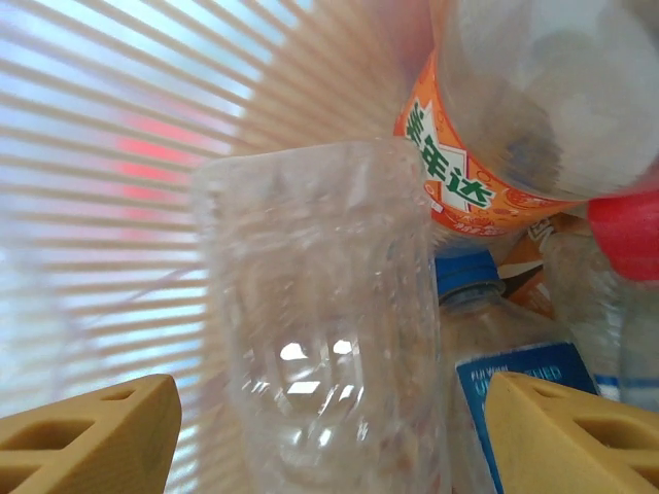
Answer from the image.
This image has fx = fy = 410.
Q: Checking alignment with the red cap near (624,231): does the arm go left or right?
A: right
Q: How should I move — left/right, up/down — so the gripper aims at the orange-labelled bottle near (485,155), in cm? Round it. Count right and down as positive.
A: (3, -5)
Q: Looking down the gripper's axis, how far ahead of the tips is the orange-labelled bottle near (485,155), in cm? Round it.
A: 2
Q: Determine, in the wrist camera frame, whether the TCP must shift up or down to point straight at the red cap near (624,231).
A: up
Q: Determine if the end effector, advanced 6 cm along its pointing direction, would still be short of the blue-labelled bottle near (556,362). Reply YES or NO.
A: NO
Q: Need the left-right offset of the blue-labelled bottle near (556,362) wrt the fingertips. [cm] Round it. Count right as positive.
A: 7
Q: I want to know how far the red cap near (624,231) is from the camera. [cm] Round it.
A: 9
